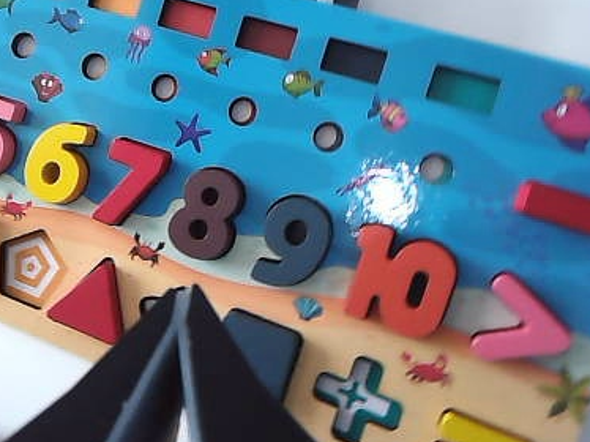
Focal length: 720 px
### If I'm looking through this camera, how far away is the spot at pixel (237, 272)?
30.4 cm

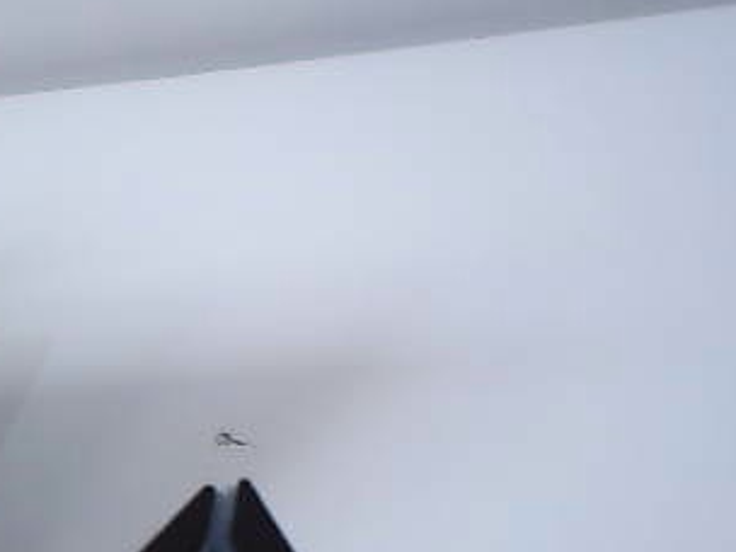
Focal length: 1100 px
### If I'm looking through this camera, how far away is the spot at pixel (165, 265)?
38.5 cm

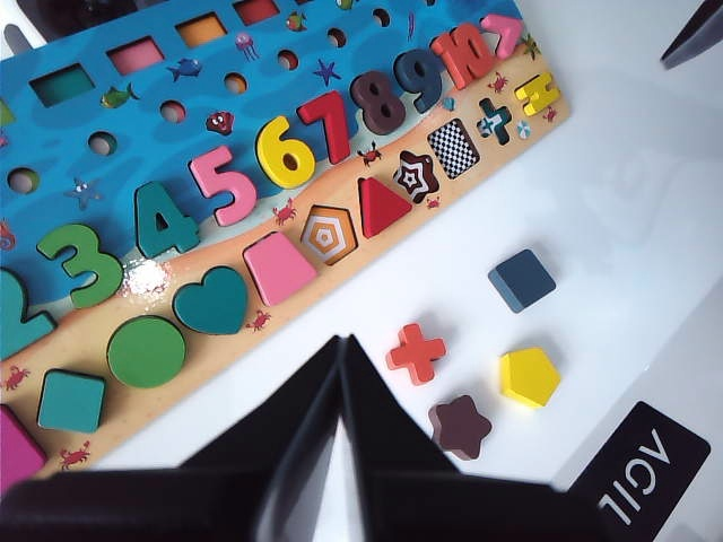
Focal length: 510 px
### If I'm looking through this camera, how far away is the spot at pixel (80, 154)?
25.1 cm

